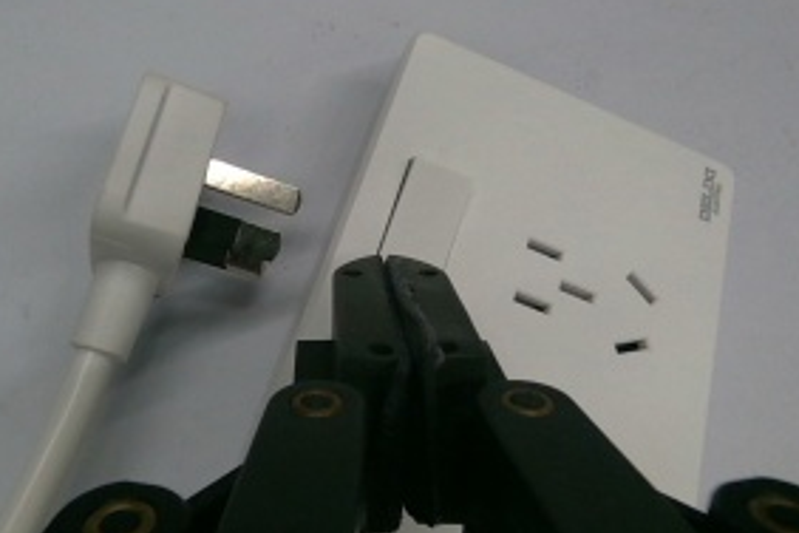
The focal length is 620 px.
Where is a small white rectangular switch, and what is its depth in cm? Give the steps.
Location: (429, 211)
Endpoints: (394, 203), (458, 227)
Size in pixels = sqrt((458 - 394)^2 + (227 - 203)^2) = 68 px
Real size: about 1.4 cm
Distance from the camera = focal length * real size / size in pixels = 620 * 1.4 / 68 = 12.8 cm
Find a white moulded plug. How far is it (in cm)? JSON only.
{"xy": [157, 180], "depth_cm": 10.8}
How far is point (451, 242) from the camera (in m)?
0.124
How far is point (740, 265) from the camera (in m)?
0.170
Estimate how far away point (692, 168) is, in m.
0.145
